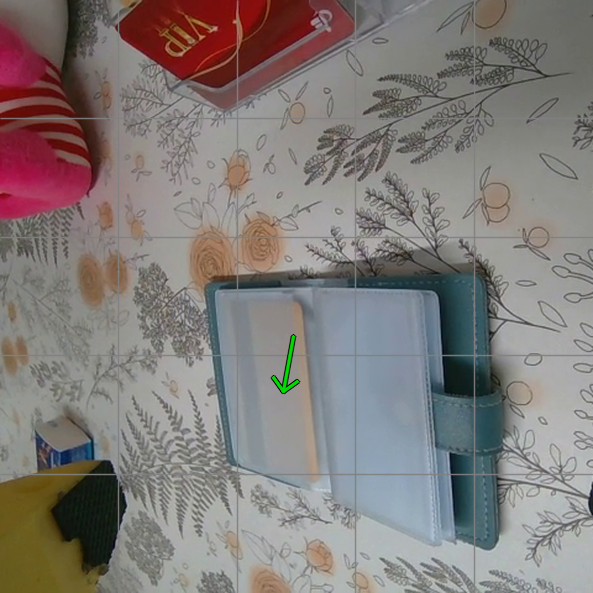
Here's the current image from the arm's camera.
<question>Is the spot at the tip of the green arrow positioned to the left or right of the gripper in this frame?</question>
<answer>left</answer>
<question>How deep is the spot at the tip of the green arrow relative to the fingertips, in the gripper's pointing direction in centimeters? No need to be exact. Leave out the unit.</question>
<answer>12</answer>
